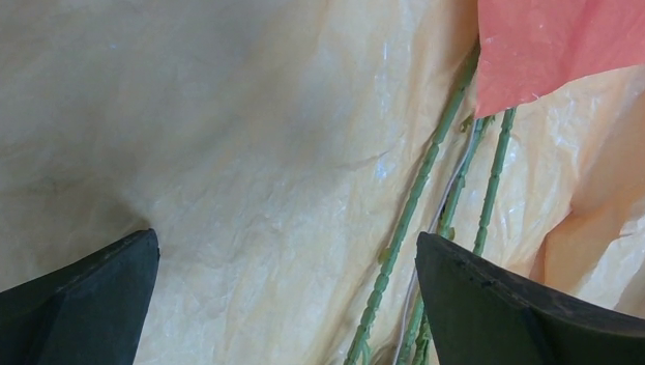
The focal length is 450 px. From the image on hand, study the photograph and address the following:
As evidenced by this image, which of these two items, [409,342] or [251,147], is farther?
[409,342]

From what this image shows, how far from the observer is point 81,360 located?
9.2 centimetres

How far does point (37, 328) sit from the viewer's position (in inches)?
2.99

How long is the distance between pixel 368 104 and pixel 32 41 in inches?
4.47

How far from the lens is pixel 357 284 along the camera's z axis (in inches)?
8.44

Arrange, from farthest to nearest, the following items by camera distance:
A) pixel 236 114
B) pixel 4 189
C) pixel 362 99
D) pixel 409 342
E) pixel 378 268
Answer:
pixel 409 342
pixel 378 268
pixel 362 99
pixel 236 114
pixel 4 189

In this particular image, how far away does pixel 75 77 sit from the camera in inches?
4.34

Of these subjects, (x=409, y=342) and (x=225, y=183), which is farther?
(x=409, y=342)

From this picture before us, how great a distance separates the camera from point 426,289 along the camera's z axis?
0.14 m

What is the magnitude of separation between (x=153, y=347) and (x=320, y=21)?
0.419 feet

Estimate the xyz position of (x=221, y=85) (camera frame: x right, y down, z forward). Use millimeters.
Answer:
(-31, -30, 135)

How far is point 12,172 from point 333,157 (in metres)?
0.11

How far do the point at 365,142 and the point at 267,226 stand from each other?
0.171 feet

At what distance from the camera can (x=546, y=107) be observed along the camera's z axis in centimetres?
24.8

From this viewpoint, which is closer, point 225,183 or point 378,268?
point 225,183

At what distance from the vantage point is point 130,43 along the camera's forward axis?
114 mm

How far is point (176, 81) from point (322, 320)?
0.13m

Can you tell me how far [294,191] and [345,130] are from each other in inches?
1.20

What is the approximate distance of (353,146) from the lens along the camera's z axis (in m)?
0.18

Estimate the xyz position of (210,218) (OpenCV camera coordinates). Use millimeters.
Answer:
(-39, 12, 153)

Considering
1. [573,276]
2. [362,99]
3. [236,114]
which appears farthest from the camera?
[573,276]

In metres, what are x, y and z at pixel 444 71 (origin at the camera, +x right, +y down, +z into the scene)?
(0.051, -0.047, 0.191)

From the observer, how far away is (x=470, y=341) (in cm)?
10.7
